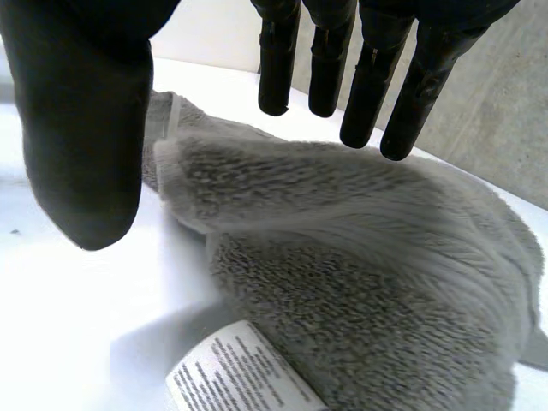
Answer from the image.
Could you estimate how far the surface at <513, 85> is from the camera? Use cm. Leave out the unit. 56.1
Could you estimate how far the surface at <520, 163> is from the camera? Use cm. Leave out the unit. 56.9
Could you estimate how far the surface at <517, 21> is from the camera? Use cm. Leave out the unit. 54.5
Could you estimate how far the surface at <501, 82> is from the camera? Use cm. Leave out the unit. 57.2
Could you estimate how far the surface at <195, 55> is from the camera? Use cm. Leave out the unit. 81.0
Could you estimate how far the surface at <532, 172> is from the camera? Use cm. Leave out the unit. 55.9
